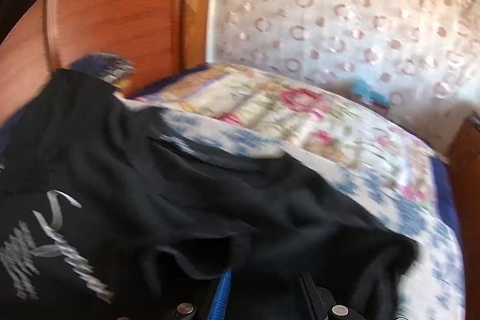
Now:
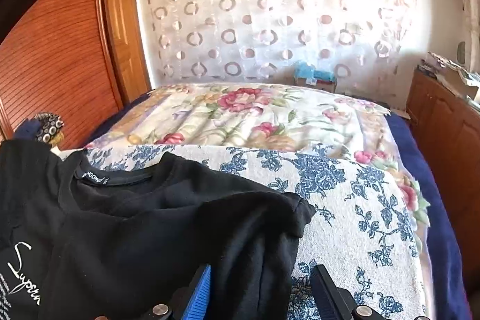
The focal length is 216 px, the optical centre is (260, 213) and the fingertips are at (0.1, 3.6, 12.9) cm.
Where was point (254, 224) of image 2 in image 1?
[384, 262]
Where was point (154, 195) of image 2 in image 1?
[277, 196]
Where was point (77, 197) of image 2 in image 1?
[157, 162]
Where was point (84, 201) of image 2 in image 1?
[169, 171]
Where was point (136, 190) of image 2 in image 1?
[247, 181]
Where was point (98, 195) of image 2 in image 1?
[193, 170]
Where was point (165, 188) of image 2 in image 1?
[287, 192]
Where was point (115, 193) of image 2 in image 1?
[220, 175]
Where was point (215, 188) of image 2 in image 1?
[339, 209]
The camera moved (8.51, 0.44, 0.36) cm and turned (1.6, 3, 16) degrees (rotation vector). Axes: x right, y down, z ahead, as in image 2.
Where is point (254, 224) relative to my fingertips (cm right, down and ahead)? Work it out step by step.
Same point in image 1: (384, 262)
Lens distortion: too large to triangulate
Estimated depth ≈ 12.3 cm
Right of the camera = (x - centre x) × depth / focal length = (254 - 260) × 12.3 / 216 = -0.3 cm
Down from the camera = (y - centre y) × depth / focal length = (224 - 213) × 12.3 / 216 = 0.6 cm
From the fingertips = (right, down, depth) - fingertips = (-0.3, 0.6, 12.3) - (0.1, 3.6, 12.9) = (-0.4, -3.0, -0.6) cm
Would closing now pinch that exact spot? no
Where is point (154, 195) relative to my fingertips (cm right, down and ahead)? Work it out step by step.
Same point in image 1: (277, 196)
Lens distortion: too large to triangulate
Estimated depth ≈ 15.5 cm
Right of the camera ≈ -8.4 cm
Down from the camera ≈ -1.4 cm
From the fingertips = (right, down, depth) - fingertips = (-8.4, -1.4, 15.5) - (0.1, 3.6, 12.9) = (-8.5, -5.0, 2.6) cm
Would closing now pinch that exact spot? no
